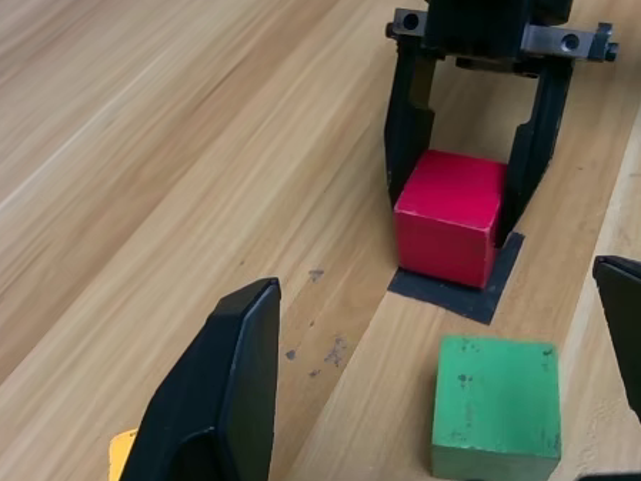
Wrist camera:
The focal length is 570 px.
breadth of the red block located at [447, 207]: 0.041 m.
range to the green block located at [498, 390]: 0.191 m.
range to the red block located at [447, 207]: 0.234 m.
